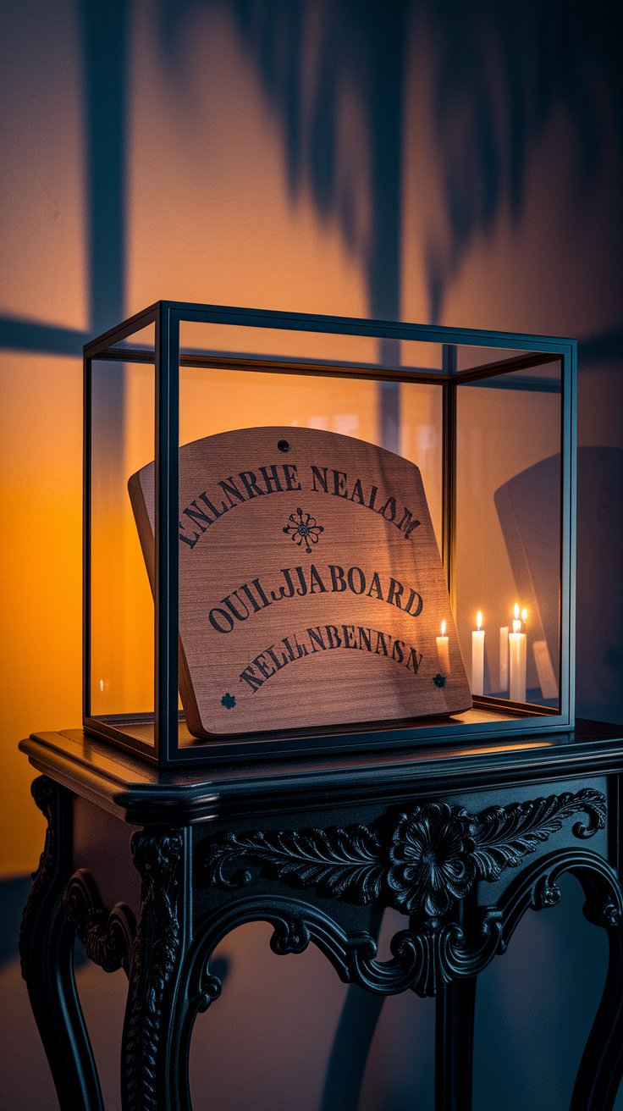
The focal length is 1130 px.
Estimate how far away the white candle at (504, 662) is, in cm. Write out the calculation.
Opposite edges: (504, 626), (503, 691)
Physical size ≈ 7.8 cm
Size in the image = sqrt((504 - 503)^2 + (691 - 626)^2) = 65 px
Distance = focal length * physical size / size in the image = 1130 * 7.8 / 65 = 135.6 cm
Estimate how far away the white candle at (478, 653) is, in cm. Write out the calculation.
Opposite edges: (478, 610), (477, 695)
Physical size ≈ 10.1 cm
Size in the image = sqrt((478 - 477)^2 + (695 - 610)^2) = 85 px
Distance = focal length * physical size / size in the image = 1130 * 10.1 / 85 = 134.3 cm
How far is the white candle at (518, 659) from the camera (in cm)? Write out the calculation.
Opposite edges: (517, 604), (517, 701)
Physical size ≈ 11.6 cm
Size in the image = 701 - 604 = 97 px
Distance = focal length * physical size / size in the image = 1130 * 11.6 / 97 = 135.1 cm
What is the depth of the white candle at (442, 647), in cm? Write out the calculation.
Opposite edges: (442, 620), (446, 675)
Physical size ≈ 6.5 cm
Size in the image = sqrt((446 - 442)^2 + (675 - 620)^2) = 55 px
Distance = focal length * physical size / size in the image = 1130 * 6.5 / 55 = 133.5 cm
